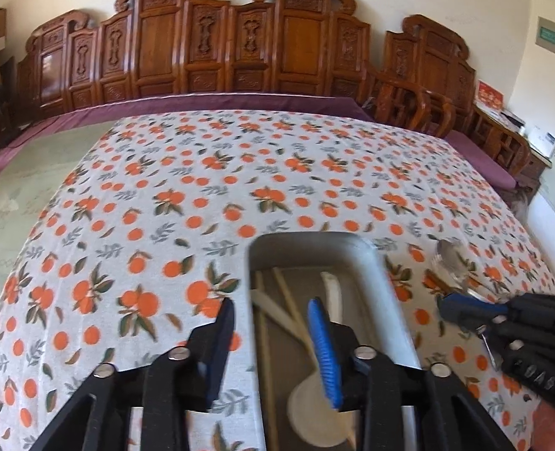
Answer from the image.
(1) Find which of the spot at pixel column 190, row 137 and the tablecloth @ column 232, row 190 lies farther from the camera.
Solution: The spot at pixel column 190, row 137.
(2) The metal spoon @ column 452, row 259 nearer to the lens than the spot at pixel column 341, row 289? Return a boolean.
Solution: False
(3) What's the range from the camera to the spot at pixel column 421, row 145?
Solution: Around 61.6 cm.
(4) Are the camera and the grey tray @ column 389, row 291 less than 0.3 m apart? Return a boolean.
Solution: True
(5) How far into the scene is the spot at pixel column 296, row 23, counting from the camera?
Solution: Around 97.9 cm.
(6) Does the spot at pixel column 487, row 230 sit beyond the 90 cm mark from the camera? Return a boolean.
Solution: False
